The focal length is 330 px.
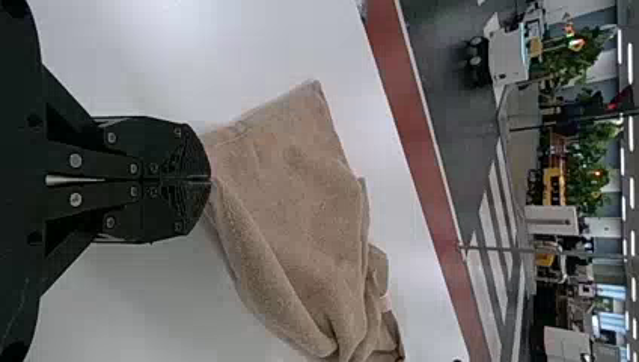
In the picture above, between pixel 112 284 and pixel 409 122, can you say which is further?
pixel 409 122

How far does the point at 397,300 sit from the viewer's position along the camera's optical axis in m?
0.59

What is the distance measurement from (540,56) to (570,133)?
3.69 meters

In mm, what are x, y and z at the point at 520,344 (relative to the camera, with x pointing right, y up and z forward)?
(3672, -3015, 5900)

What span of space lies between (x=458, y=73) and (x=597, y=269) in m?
6.93

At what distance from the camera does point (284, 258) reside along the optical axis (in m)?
0.33

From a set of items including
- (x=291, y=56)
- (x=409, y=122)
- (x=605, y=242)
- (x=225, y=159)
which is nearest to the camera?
(x=225, y=159)

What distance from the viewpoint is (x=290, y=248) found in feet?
1.11

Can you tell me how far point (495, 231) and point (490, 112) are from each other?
6.526 ft

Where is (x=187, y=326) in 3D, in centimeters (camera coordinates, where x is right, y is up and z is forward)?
(-11.4, -12.7, 28.1)

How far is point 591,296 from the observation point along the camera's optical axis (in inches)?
287.92

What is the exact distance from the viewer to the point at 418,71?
3028mm

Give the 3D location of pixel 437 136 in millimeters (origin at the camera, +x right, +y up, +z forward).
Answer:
(1190, 435, 3284)

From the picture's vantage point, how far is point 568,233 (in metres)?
6.37

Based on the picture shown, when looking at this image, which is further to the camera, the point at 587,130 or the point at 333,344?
the point at 587,130

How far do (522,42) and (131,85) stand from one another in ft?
16.60

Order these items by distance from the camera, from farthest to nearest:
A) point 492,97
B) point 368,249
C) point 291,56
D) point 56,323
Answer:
point 492,97 > point 368,249 > point 291,56 > point 56,323

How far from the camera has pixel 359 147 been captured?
52.1 cm

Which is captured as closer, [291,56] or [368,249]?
[291,56]

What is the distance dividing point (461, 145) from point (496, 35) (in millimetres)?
1704

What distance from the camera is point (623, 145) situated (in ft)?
30.16

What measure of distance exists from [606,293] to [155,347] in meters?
10.02

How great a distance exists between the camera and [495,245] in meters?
4.96
